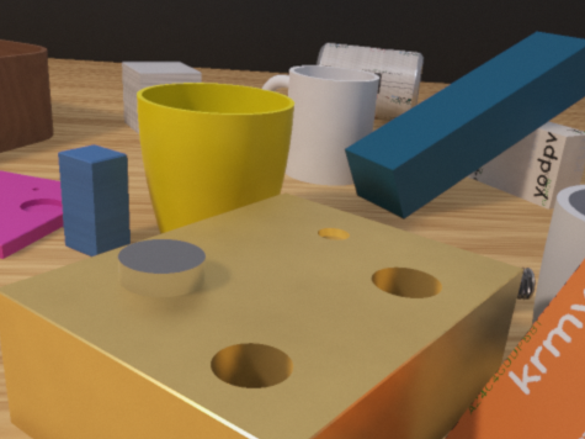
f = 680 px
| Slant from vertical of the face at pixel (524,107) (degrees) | 0 |
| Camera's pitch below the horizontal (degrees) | 20 |
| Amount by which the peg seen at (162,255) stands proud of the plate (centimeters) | 0.8 |
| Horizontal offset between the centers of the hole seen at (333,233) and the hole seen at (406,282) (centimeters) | 4.9 |
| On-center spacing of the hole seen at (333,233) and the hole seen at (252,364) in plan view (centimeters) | 10.7 |
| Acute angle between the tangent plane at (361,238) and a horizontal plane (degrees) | 0 |
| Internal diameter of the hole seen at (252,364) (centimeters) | 2.3 |
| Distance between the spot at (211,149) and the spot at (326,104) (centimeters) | 17.6 |
